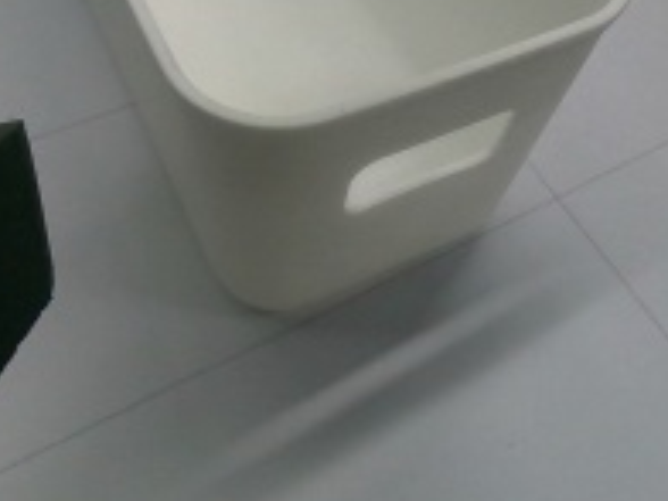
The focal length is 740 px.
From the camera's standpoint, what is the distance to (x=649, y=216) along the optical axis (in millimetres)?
229

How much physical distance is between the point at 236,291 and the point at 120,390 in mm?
39

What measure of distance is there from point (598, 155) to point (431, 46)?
2.59 inches

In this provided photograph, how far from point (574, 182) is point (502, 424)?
0.276 ft

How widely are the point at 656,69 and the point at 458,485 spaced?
0.167 metres

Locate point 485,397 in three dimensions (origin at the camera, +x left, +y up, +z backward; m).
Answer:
(-0.041, -0.039, -0.197)

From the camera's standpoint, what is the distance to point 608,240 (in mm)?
223

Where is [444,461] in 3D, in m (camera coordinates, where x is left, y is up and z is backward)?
(-0.028, -0.053, -0.188)

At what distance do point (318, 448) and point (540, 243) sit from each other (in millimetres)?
90

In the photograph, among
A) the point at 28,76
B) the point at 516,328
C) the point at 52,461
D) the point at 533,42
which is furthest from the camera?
the point at 28,76

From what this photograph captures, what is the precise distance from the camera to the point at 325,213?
0.153m

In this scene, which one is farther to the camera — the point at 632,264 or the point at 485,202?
the point at 632,264

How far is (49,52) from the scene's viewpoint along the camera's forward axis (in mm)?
245

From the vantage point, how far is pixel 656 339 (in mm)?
209

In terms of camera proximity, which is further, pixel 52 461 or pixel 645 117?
pixel 645 117

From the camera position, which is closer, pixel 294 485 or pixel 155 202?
pixel 294 485

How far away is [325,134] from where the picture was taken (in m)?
0.124

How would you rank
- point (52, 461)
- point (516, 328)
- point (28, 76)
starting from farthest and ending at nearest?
1. point (28, 76)
2. point (516, 328)
3. point (52, 461)

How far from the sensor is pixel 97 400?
19.0 centimetres

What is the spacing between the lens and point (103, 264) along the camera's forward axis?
0.209 meters

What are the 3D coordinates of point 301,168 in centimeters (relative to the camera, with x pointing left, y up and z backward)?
(0.6, 1.5, -13.2)

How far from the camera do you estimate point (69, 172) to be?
22.3 centimetres

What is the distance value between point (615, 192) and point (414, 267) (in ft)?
0.238
